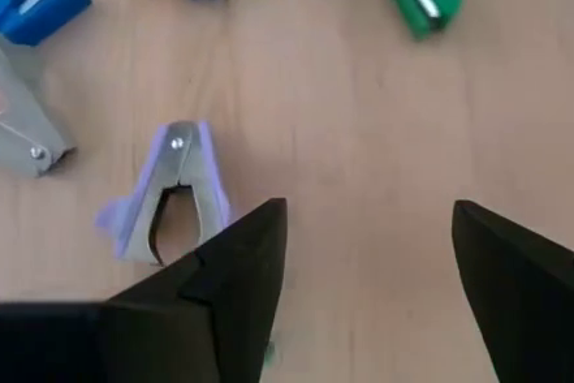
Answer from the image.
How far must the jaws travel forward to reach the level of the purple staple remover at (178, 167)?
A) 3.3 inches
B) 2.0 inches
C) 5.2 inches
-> B
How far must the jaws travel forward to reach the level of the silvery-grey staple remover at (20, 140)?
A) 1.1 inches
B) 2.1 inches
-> B
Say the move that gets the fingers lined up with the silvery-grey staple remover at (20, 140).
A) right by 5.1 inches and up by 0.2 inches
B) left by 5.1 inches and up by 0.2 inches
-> B
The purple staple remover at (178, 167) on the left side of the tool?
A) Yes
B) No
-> A
